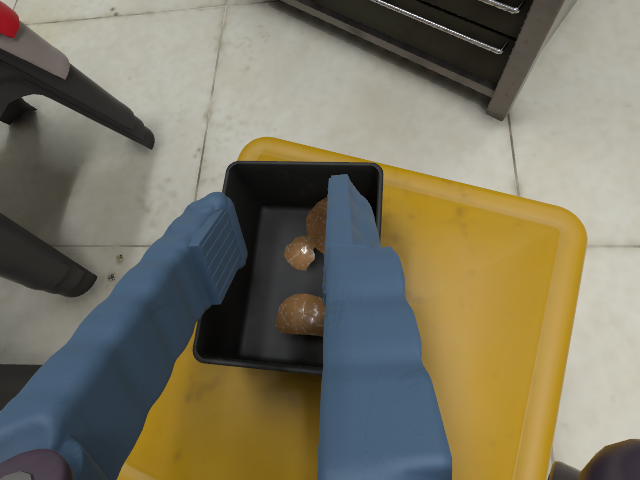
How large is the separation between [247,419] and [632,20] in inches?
32.25

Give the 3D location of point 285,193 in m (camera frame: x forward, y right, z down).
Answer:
(0.281, -0.025, -0.034)

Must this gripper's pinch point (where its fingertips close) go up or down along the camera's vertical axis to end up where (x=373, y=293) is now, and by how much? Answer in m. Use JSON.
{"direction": "down", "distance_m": 0.030}

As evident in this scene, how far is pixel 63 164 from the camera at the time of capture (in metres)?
0.690

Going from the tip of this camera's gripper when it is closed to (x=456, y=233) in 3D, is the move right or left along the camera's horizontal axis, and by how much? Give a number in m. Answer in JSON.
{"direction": "right", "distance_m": 0.095}

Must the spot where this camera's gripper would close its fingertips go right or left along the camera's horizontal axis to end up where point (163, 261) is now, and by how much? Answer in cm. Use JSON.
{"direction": "left", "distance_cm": 6.3}

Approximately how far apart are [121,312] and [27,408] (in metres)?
0.033

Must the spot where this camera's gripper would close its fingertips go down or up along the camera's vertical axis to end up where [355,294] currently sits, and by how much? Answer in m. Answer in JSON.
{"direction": "down", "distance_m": 0.030}

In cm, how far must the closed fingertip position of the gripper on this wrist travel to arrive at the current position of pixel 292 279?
10.6

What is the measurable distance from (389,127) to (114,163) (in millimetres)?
482

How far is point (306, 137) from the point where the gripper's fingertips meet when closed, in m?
0.471

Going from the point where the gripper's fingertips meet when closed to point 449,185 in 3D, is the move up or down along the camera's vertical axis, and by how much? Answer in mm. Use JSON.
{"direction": "up", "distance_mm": 26}

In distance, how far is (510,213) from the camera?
11.10 inches

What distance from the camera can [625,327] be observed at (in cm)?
48.3

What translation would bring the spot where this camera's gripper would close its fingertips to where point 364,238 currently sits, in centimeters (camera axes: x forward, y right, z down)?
(-5.1, 1.0, 1.5)

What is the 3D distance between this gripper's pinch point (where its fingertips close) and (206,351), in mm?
112

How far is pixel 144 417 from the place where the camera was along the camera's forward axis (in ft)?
0.379

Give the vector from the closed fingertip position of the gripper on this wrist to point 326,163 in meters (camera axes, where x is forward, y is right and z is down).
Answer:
(0.043, -0.002, -0.032)

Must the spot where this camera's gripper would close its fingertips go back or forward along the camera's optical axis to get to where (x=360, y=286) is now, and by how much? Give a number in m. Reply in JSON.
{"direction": "back", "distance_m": 0.090}

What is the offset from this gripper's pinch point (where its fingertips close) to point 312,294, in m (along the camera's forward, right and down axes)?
(0.087, -0.012, 0.055)
